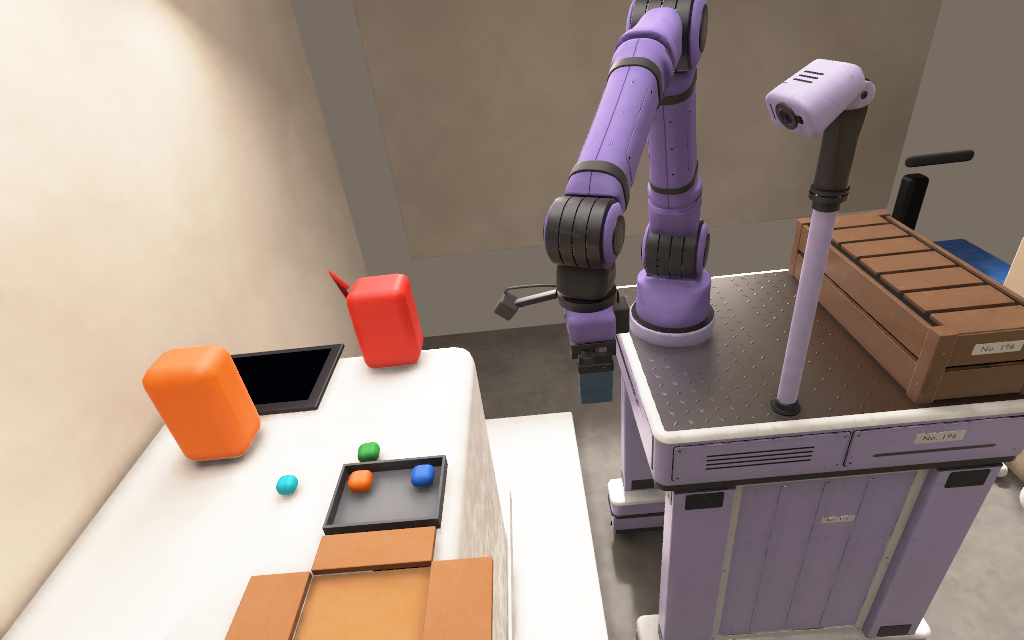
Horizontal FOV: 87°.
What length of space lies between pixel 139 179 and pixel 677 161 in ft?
3.645

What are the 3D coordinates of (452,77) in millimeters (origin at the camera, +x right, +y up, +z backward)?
(-369, 1505, -3379)

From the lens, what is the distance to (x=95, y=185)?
1048mm

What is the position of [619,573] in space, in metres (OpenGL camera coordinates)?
(0.351, -0.828, -1.778)

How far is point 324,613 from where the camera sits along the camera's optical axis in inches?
29.74

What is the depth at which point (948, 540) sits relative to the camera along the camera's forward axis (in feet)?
3.765

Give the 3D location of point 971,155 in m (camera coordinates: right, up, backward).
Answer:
(1.957, 0.701, -2.319)

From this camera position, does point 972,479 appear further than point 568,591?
No

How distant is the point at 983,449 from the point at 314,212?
82.18 inches

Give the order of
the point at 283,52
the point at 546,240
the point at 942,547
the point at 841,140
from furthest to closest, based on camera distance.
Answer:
the point at 283,52
the point at 942,547
the point at 841,140
the point at 546,240

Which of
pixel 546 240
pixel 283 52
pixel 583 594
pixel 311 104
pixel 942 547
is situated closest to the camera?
pixel 546 240

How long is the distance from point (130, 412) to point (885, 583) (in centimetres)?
167.1

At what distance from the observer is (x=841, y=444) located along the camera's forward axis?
987 mm

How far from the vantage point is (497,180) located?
3.727 m

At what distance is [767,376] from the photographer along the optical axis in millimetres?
1086

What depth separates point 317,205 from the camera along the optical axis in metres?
2.157

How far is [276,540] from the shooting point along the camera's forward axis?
0.882 meters

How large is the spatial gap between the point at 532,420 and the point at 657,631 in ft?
3.423

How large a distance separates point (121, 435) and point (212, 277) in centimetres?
48.3

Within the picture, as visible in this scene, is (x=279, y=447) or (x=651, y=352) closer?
(x=279, y=447)

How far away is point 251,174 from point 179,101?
1.095ft

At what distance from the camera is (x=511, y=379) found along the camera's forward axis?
2.699 m

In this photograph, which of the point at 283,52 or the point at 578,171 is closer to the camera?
the point at 578,171
